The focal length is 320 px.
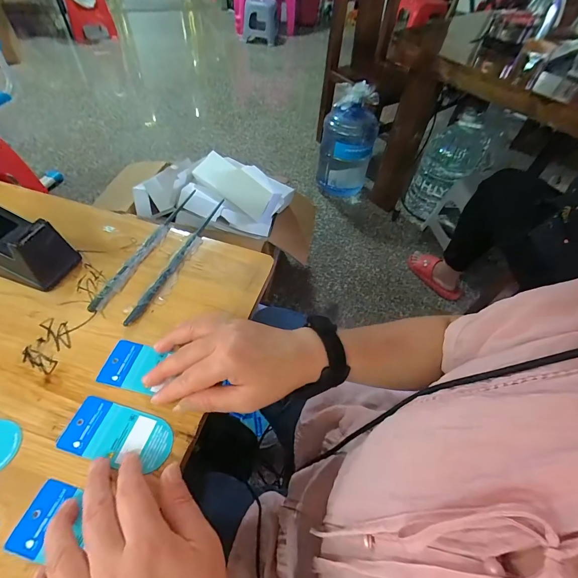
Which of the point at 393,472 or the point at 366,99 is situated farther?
the point at 366,99

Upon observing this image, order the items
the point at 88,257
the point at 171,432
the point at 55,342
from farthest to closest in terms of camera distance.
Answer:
the point at 88,257
the point at 55,342
the point at 171,432

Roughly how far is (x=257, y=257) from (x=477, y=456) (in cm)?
30.8

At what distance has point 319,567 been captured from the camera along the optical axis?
272mm

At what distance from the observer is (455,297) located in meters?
1.339

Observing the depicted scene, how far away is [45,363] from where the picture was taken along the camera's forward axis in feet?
1.052

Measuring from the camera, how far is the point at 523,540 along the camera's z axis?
172 mm

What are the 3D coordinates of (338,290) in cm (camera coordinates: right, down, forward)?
(20.6, 0.7, 134.6)

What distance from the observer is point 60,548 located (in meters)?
0.213

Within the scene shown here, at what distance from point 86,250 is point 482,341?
473 mm

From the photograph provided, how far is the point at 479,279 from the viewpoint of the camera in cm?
134.2

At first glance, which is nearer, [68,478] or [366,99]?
[68,478]

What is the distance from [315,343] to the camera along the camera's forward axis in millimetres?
323

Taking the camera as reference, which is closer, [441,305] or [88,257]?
[88,257]

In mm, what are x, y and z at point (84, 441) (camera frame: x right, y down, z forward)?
(-178, 133, 282)

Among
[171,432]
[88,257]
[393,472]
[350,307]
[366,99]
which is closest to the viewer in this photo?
[393,472]

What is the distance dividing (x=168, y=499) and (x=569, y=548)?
0.242 metres

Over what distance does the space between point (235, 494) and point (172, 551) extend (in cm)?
33.0

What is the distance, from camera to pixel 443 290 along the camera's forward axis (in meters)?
1.368

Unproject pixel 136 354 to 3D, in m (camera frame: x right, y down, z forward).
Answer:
(-0.157, 0.067, 0.334)

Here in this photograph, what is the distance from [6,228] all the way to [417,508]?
47.7cm

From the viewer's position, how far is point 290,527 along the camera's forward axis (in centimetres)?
38.0

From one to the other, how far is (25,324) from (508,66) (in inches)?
59.62
